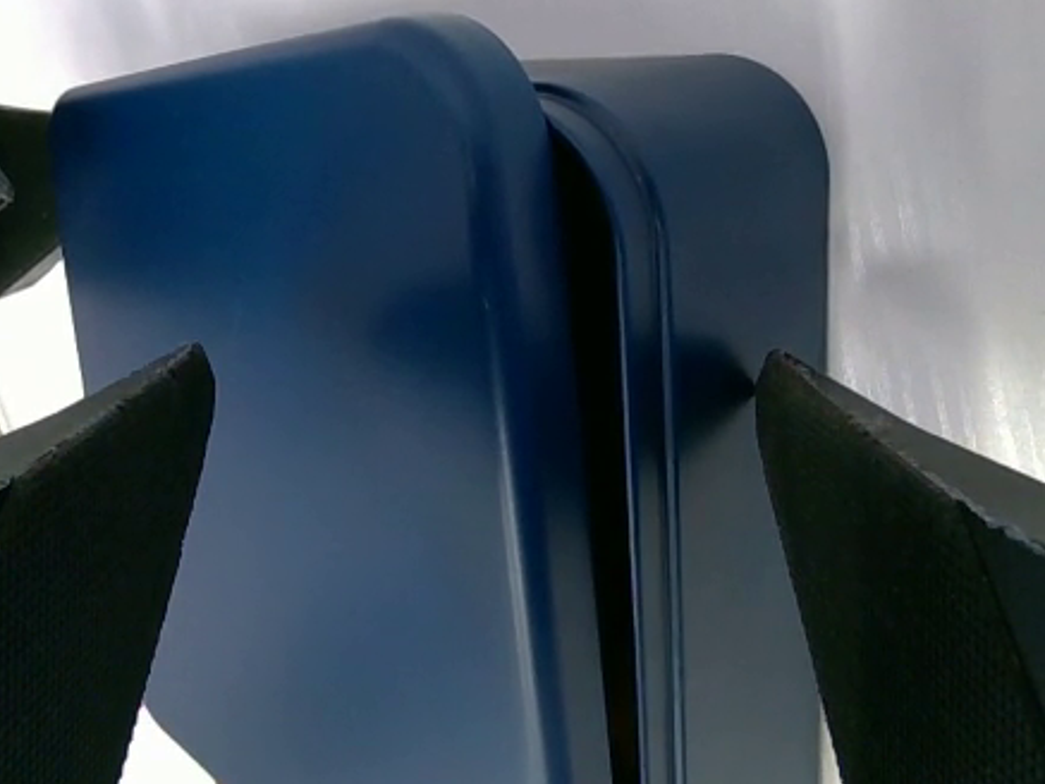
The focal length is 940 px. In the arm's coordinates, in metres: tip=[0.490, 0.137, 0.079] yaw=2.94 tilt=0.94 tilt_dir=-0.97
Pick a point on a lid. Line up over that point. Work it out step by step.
Lid: at (304, 407)
Spot straight below the gripper: (480, 374)
Error right in the image ≈ -0.038 m
Error up in the image ≈ -0.015 m
Image right, in the arm's axes = (cos(yaw), sin(yaw)) = (cos(2.94), sin(2.94)) = (-0.980, 0.200)
Image up, in the arm's axes = (-sin(yaw), cos(yaw)) = (-0.200, -0.980)
Move = error right · image right + error up · image up = -0.038 · (-0.980, 0.200) + (-0.015) · (-0.200, -0.980) = (0.040, 0.007) m
Target = tip + move = (0.490, 0.137) + (0.040, 0.007) = (0.530, 0.144) m
Length of the move = √(0.040² + 0.007²) = 0.041 m
Already lined up (within 0.02 m)? 0.041 ≥ 0.02, so no
